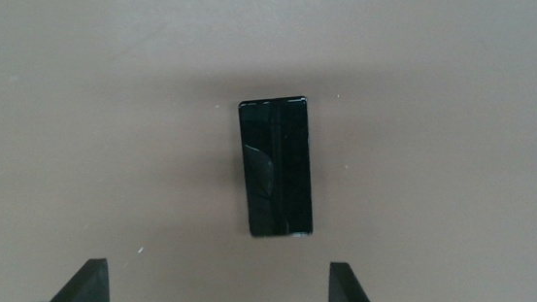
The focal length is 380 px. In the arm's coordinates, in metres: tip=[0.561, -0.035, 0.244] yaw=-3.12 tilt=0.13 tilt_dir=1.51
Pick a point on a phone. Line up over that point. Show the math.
Phone: at (274, 124)
Spot straight below the gripper: (237, 133)
Error right in the image: about 0.038 m
Error up in the image: about 0.011 m
Image right, in the arm's axes = (cos(yaw), sin(yaw)) = (cos(-3.12), sin(-3.12)) = (-1.000, -0.022)
Image up, in the arm's axes = (-sin(yaw), cos(yaw)) = (0.022, -1.000)
Move = error right * image right + error up * image up = 0.038 * (-1.000, -0.022) + 0.011 * (0.022, -1.000) = (-0.038, -0.012) m
New position = tip + move = (0.561, -0.035) + (-0.038, -0.012) = (0.523, -0.047) m
Length of the move = sqrt((-0.038)^2 + (-0.012)^2) = 0.040 m
Lined up before moving (within 0.02 m)? 0.040 >= 0.02, so no
